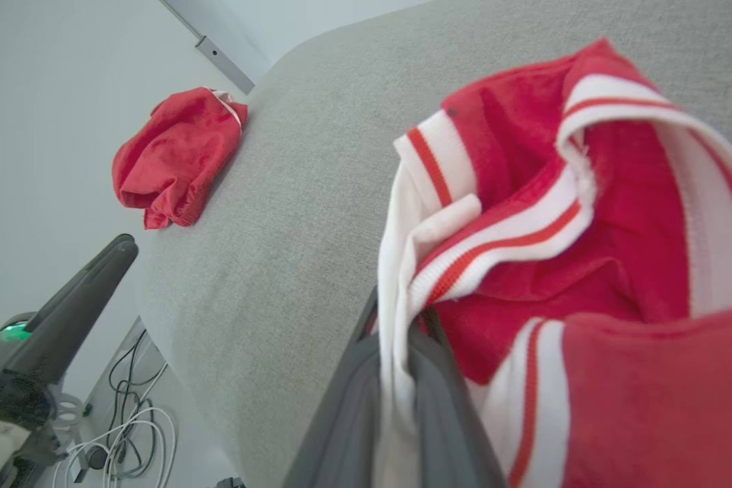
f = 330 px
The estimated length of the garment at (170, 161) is 15.5 cm.
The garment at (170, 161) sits 35.3 cm from the camera.
